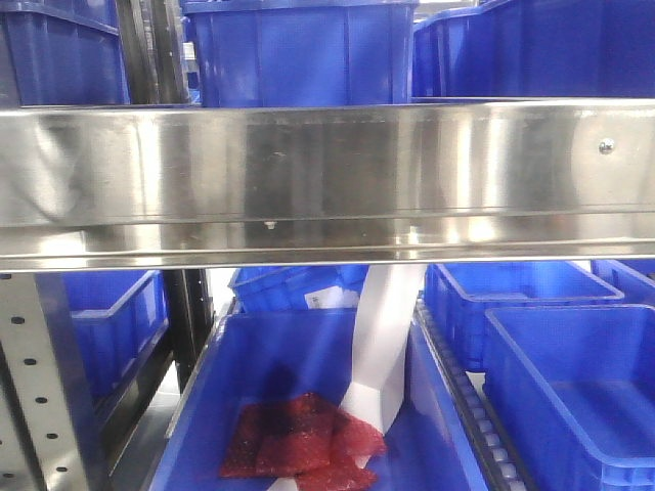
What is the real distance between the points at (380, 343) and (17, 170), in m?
0.694
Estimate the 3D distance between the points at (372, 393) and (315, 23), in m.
0.641
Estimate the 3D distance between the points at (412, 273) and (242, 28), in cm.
49.1
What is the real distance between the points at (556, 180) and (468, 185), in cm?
5.5
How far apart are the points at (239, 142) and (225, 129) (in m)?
0.011
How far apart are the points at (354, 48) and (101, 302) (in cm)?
102.1
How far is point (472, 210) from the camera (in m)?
0.317
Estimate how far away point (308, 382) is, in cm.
95.6
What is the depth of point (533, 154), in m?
0.310
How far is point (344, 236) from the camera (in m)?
0.351
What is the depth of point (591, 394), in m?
0.955
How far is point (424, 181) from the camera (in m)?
0.311
